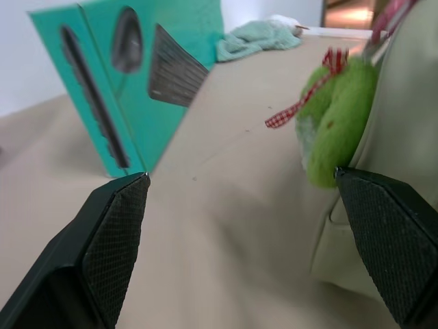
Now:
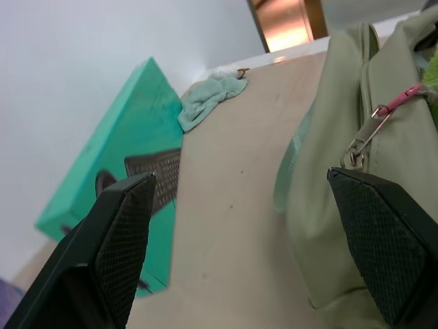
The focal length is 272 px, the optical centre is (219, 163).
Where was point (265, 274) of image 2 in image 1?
[268, 197]
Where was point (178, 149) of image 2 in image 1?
[206, 70]
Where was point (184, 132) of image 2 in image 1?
[217, 61]
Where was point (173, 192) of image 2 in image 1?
[187, 100]
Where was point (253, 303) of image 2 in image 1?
[245, 219]
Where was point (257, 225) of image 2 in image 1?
[273, 154]
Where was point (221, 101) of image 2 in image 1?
[266, 48]
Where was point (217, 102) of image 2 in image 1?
[262, 48]
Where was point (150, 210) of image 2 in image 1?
on the gripper
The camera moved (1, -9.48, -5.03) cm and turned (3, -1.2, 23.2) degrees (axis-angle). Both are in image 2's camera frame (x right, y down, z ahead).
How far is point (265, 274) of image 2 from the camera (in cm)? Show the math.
Match in image 1: (268, 197)
Lens distortion: small
With the camera's turn undone = (268, 197) rotated by (-3, 1.2, -23.2) degrees = (286, 188)
Shift in y = 188 - 274 = -86 px
Pixels from centre = 188 - 163 = 25 px
Depth = (focal length * move down - pixels from centre * move ahead) / shift = (272 * (-9.48) - 25 * (-5.03)) / (-86) = (-2578.56 - (-125.75)) / (-86) = -2452.81 / (-86) = 28.5 cm
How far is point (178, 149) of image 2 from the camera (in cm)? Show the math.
Match in image 1: (206, 70)
Lens distortion: small
With the camera's turn undone = (206, 70) rotated by (-3, 1.2, -23.2) degrees = (180, 97)
Shift in y = 97 - 149 = -52 px
Pixels from centre = 97 - 163 = -66 px
Depth = (focal length * move down - pixels from centre * move ahead) / shift = (272 * (-9.48) - (-66) * (-5.03)) / (-52) = (-2578.56 - 331.98) / (-52) = -2910.54 / (-52) = 56.0 cm
